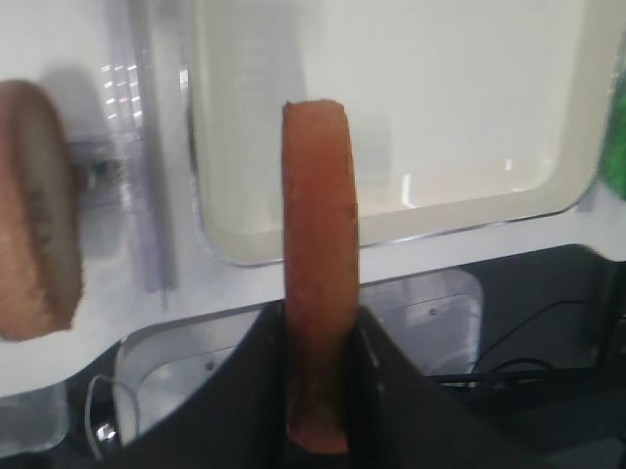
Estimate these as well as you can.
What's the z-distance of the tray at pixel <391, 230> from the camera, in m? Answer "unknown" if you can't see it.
0.284 metres
